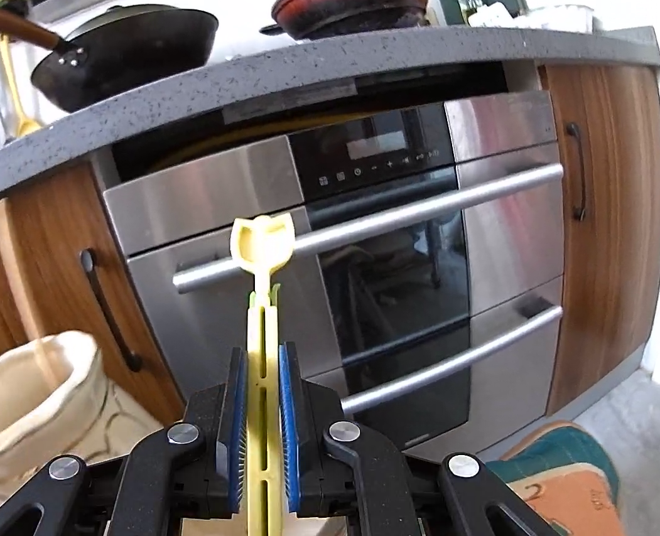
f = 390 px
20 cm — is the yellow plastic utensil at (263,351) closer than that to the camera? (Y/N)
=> Y
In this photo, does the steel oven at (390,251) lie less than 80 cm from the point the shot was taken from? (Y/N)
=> Y
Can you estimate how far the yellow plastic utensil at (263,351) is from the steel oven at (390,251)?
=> 34.6 cm
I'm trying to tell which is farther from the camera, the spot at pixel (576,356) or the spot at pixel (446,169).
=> The spot at pixel (576,356)
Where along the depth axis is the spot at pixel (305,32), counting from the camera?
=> 61.6 cm
